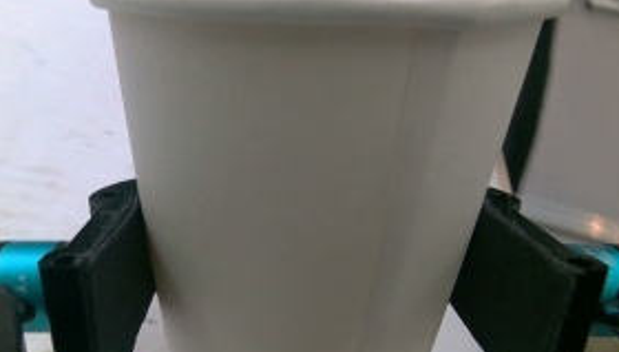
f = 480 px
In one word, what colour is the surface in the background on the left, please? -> White
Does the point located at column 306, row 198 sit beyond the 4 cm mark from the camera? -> yes
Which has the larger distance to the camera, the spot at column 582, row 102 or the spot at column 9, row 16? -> the spot at column 582, row 102
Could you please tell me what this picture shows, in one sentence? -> A plain white paper cup is held between two black gripper fingers.
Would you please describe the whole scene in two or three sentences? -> A plain, off-white cup with a rolled rim fills the middle of the view, with a black gripper finger pressed against each side. Teal parts of the gripper show at the left and right edges. Behind it are a pale surface and another whitish object that is only partly in view on the right.
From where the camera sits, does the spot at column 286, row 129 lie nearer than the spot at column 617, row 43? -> yes
